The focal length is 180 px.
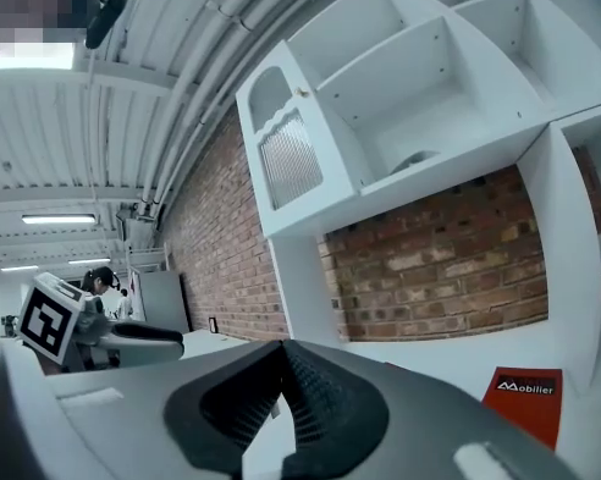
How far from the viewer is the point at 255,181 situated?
550 mm

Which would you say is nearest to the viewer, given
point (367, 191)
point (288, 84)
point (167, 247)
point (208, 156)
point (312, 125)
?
point (367, 191)

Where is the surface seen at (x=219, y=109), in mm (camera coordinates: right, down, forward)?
(-653, -1103, 1269)

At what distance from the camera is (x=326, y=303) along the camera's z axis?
65.1 centimetres

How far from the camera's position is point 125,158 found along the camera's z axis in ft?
5.034

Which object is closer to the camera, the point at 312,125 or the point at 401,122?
the point at 312,125

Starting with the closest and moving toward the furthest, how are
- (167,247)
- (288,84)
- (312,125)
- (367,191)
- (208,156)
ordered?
(367,191)
(312,125)
(288,84)
(208,156)
(167,247)

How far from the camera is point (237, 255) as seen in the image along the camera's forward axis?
1.189 meters

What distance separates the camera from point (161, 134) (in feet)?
3.874

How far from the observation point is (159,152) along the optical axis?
1.320 meters

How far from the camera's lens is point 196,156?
5.421 feet

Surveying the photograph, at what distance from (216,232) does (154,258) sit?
202.3 cm

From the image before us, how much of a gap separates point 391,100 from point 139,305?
258.4cm

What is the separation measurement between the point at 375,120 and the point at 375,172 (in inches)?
7.27

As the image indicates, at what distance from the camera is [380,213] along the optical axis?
563mm

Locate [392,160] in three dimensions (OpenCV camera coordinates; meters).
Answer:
(0.288, -0.246, 0.524)

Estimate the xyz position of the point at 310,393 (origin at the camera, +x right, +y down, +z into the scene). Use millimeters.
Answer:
(7, 75, 74)

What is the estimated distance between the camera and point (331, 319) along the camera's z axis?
64.5cm

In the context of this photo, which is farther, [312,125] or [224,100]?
[224,100]

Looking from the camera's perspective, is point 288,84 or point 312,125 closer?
point 312,125

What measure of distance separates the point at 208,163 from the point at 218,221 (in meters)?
0.587

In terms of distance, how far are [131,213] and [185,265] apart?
167.3 cm

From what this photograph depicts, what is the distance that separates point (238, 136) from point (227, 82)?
40.2 cm
